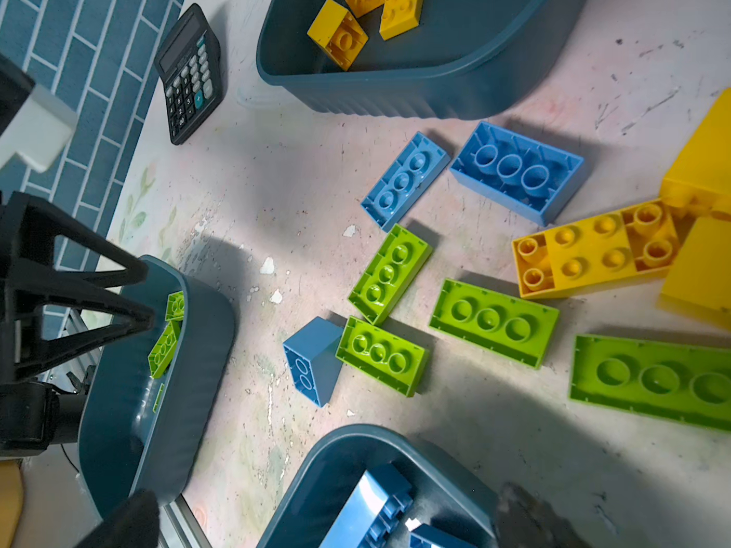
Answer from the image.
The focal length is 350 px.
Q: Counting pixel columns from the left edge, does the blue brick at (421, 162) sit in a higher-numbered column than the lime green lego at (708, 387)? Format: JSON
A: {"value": "no"}
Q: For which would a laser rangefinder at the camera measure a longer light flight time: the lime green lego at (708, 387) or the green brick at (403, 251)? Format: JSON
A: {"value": "the green brick"}
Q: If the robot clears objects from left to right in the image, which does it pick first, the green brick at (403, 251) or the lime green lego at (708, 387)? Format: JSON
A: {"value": "the green brick"}
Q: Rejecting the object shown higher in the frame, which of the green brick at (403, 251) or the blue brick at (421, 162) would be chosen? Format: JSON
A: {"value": "the green brick"}
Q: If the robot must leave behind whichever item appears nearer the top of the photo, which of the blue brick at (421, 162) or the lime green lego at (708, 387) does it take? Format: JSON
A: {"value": "the lime green lego"}
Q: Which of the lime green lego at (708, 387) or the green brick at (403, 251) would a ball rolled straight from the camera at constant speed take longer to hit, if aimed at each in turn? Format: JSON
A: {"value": "the green brick"}
